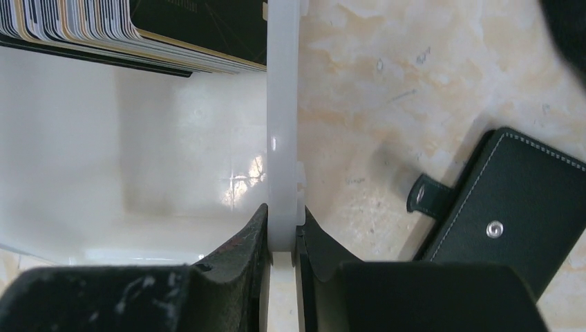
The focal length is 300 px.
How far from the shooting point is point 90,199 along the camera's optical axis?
7.56 inches

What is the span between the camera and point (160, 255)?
0.636 feet

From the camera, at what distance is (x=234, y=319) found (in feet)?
0.18

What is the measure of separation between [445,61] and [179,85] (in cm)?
15.7

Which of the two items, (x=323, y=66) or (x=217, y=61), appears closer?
(x=217, y=61)

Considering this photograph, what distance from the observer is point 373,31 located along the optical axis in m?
0.17

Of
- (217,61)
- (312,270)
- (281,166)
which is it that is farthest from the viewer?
(217,61)

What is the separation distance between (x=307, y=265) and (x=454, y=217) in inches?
4.94

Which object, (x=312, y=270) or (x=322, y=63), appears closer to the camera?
(x=312, y=270)

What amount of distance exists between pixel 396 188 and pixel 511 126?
0.08 m

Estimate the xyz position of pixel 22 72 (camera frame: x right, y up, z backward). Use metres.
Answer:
(-0.166, 0.058, -0.181)

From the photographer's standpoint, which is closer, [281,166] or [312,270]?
[312,270]

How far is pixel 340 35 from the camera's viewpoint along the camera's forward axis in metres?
0.17

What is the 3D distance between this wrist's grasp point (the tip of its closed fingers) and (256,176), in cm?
4.3

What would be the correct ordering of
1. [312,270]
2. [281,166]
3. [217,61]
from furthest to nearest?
[217,61] > [281,166] > [312,270]

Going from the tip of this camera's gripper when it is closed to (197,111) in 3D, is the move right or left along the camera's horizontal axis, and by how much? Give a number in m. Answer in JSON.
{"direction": "left", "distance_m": 0.053}

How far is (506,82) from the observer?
172mm

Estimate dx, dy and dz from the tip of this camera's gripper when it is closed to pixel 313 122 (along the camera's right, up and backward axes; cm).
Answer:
(1.6, 4.7, -3.0)

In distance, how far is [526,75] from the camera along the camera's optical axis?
6.74 inches

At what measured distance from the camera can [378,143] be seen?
0.590 ft

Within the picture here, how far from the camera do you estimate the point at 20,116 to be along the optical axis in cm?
18.5

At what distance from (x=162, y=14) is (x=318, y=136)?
105mm

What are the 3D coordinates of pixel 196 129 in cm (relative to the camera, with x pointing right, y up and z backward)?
(-5.9, 2.3, -18.1)

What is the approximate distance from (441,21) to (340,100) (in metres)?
0.07

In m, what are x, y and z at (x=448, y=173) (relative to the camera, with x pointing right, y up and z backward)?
(0.094, -0.003, -0.181)

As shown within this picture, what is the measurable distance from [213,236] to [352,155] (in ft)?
0.33

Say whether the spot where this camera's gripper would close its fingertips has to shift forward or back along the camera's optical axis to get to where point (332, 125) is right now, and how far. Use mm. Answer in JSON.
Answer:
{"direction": "forward", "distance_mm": 30}
